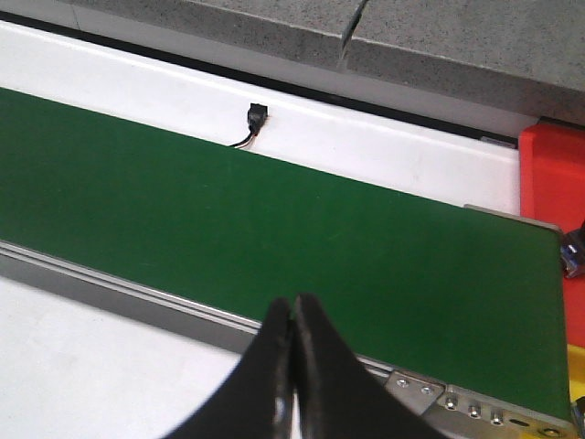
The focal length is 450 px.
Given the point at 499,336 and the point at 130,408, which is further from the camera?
the point at 130,408

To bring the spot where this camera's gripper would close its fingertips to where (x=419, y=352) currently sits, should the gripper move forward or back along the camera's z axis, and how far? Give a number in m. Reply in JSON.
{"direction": "forward", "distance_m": 0.180}

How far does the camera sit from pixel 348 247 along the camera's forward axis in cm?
34.4

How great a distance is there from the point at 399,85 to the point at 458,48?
0.228 ft

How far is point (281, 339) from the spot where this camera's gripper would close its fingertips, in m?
0.028

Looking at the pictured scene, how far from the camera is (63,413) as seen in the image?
32.7 cm

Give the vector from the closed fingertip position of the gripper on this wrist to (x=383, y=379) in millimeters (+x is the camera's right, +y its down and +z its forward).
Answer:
(60, 81, 186)

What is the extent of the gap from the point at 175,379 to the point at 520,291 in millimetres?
265

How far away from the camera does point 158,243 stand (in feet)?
1.109

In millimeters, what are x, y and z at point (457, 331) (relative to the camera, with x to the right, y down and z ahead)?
(114, 83, 307)

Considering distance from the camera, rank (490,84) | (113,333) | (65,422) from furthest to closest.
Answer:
(490,84), (113,333), (65,422)

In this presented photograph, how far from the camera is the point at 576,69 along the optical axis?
1.504ft

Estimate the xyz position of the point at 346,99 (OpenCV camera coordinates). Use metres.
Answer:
(0.070, -0.135, 0.553)

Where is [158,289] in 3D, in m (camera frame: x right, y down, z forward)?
(-0.092, 0.056, 0.316)

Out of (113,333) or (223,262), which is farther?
(113,333)

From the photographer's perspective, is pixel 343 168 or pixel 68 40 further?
pixel 68 40

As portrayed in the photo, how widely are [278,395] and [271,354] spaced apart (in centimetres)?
1.2

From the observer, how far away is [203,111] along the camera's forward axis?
535 mm

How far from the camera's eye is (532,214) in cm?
42.5

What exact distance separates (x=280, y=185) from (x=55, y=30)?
17.88 inches

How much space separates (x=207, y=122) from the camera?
20.63 inches

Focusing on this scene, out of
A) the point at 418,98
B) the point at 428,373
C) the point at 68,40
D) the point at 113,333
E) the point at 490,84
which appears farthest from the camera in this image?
the point at 68,40

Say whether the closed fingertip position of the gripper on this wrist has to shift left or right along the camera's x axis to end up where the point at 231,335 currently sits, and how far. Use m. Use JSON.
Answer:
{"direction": "left", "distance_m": 0.046}

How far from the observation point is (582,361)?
13.68 inches

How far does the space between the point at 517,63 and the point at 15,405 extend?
1.751ft

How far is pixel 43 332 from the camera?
0.364 m

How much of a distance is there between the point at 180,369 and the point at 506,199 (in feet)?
1.174
